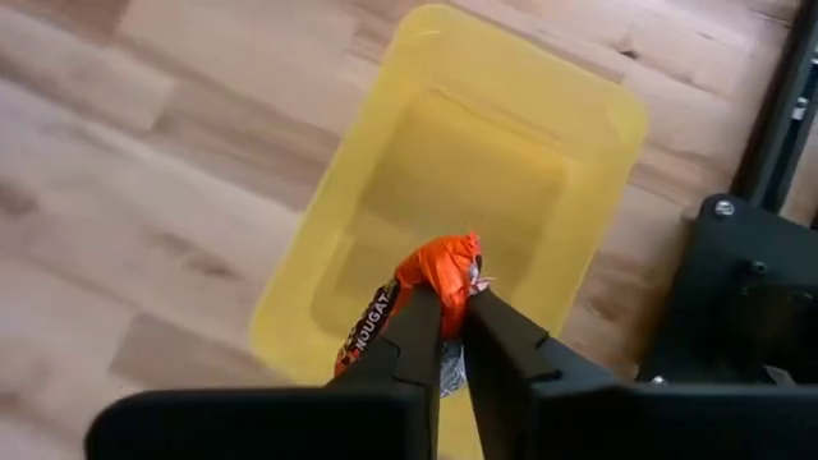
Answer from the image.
[request] what's the forward distance to the yellow tray at pixel (385,192) from the fingertips along the gripper's pointing direction
[reply] 152 mm.
[request] gripper to the red-orange candy packet at pixel (435,274) move?? left right up down fwd back
[reply] Left: 6 mm, up: 10 mm, back: 4 mm.
[request] distance left right from fingers to the yellow tray at pixel (385,192)?
[reply] Left: 31 mm.
